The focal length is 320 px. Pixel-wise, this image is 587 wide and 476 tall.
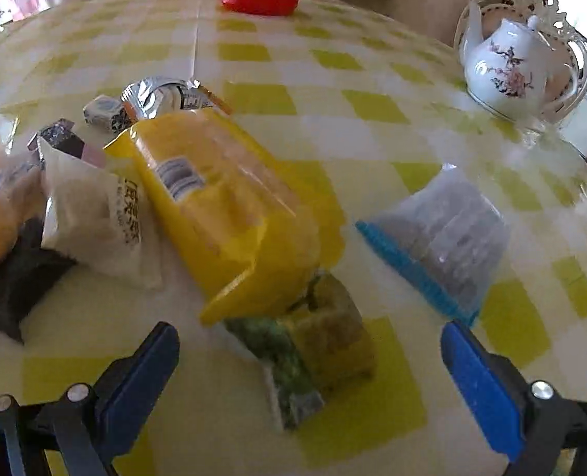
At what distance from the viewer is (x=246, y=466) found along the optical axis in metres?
0.094

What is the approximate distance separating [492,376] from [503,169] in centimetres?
27.4

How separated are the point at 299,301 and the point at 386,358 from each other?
5.4 cm

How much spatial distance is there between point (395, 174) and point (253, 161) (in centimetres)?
12.3

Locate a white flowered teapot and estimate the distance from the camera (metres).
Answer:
[511,69], 0.303 metres

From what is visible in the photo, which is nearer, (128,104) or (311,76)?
(128,104)

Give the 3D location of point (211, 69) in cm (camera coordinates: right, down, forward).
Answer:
(-8.0, -16.0, 26.7)

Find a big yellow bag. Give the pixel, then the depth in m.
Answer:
[219,200], 0.115 m

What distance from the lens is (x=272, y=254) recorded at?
10.5 centimetres

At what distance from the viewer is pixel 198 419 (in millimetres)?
101

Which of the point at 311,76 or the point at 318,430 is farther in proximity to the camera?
the point at 311,76

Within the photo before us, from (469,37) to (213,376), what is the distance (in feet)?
1.701

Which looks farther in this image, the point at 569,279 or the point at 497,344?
the point at 569,279

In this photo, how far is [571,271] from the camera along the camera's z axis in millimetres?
197

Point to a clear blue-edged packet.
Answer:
(441,241)

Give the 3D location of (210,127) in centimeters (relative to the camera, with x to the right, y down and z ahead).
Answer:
(-4.0, -5.3, 14.3)

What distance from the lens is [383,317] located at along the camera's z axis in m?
0.144

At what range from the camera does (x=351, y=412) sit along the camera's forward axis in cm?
11.3

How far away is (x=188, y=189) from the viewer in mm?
117

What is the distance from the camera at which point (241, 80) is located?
262mm

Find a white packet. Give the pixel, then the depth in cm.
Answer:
(101,221), 11.6 cm

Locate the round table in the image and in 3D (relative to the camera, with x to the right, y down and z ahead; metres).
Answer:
[364, 66], at (0.085, -0.213, 0.347)
